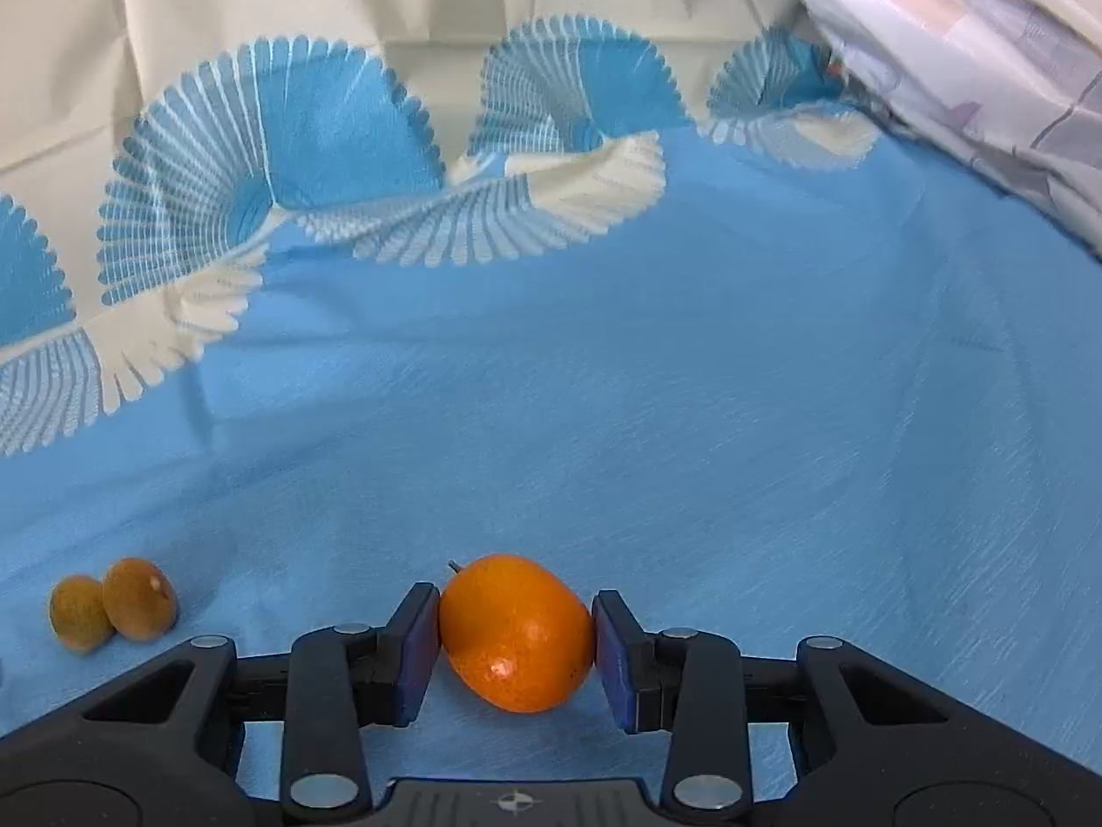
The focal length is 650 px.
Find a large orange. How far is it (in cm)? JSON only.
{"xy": [517, 633], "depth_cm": 12.1}
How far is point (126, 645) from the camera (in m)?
0.174
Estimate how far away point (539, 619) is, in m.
0.123
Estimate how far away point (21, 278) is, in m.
0.343
